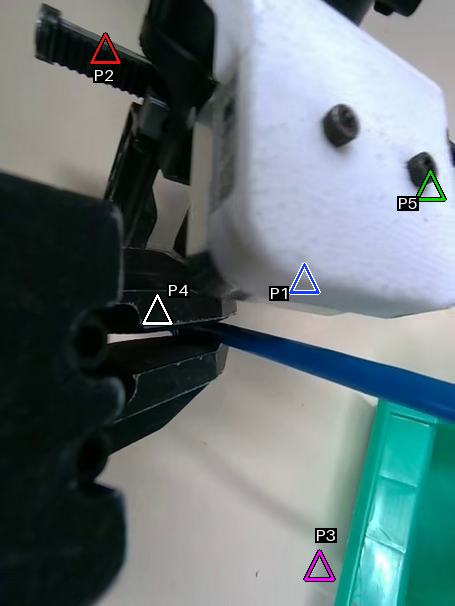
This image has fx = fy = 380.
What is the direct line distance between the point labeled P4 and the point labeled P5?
2.2 in.
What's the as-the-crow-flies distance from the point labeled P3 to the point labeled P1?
8.3 in.
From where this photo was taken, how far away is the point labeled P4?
2.8 in.
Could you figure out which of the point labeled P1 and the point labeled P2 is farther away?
The point labeled P2.
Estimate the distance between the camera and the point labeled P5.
2.7 in.
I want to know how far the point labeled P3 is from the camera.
7.9 in.
